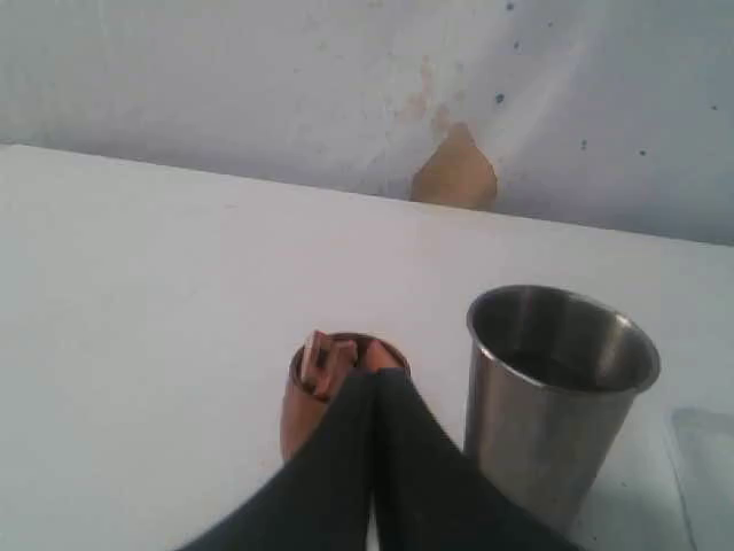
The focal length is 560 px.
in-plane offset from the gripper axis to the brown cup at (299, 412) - 3.5cm to the left; 10.8cm down
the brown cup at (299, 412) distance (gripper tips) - 18.2cm
